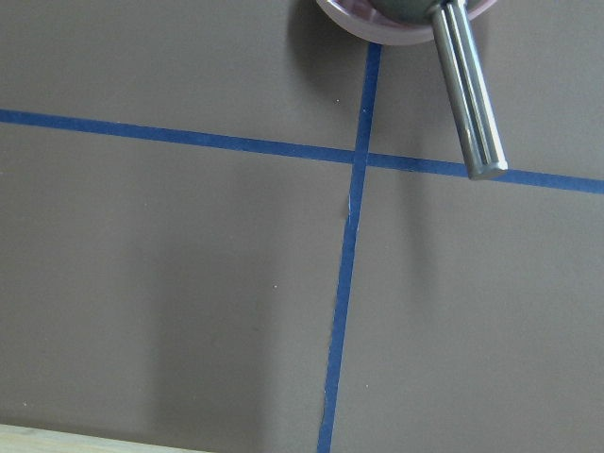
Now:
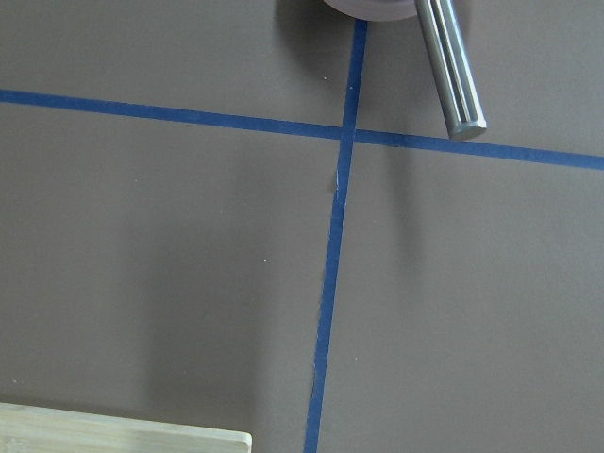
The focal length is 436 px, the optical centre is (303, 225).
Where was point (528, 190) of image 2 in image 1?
[544, 216]
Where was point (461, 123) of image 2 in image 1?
[482, 164]
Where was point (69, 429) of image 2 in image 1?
out of view
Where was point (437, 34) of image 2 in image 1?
[457, 69]
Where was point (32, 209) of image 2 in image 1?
[41, 232]
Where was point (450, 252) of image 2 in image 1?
[464, 279]
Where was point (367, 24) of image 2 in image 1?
[382, 46]
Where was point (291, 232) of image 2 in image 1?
[302, 257]
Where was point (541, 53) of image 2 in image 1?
[559, 75]
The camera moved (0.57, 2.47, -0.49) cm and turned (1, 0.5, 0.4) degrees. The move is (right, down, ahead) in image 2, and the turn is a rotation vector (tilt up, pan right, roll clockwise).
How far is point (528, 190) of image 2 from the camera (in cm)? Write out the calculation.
In image 1: (544, 216)
Lens distortion: small
With the camera's turn undone = (544, 216) rotated by (-1, -0.5, -0.4) degrees = (539, 222)
Parallax in y = 222 − 190 = 32 px
Pixels from centre = 222 − 225 = -3 px
Depth = (focal length × move down − pixels from centre × move ahead) / parallax = (436 × 2.47 − (-3) × (-0.49)) / 32 = (1076.92 − 1.47) / 32 = 1075.45 / 32 = 33.6 cm
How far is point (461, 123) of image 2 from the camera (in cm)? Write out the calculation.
In image 1: (482, 164)
Lens distortion: small
With the camera's turn undone = (482, 164) rotated by (-1, -0.5, -0.4) degrees = (477, 171)
Parallax in y = 171 − 123 = 48 px
Pixels from centre = 171 − 225 = -54 px
Depth = (focal length × move down − pixels from centre × move ahead) / parallax = (436 × 2.47 − (-54) × (-0.49)) / 48 = (1076.92 − 26.46) / 48 = 1050.46 / 48 = 21.9 cm
